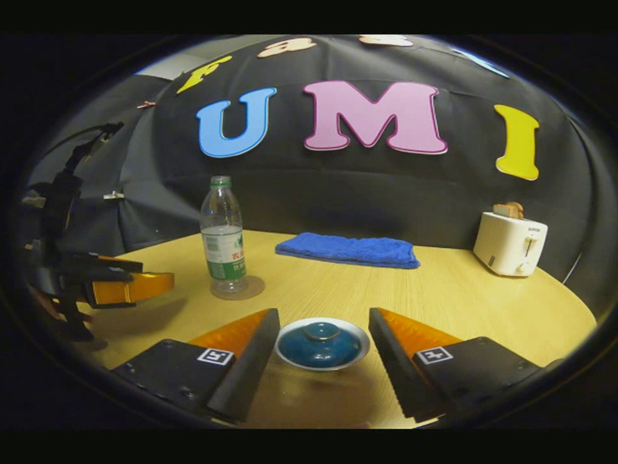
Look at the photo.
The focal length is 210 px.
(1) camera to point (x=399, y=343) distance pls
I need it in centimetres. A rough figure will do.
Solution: 9 centimeters
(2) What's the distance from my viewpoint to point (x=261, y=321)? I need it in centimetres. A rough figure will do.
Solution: 13 centimeters
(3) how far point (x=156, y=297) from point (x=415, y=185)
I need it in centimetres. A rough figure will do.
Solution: 67 centimeters
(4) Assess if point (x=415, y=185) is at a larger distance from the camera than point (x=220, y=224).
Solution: yes
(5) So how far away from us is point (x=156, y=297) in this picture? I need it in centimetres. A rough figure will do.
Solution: 27 centimeters
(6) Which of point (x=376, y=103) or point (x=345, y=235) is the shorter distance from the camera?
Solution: point (x=376, y=103)
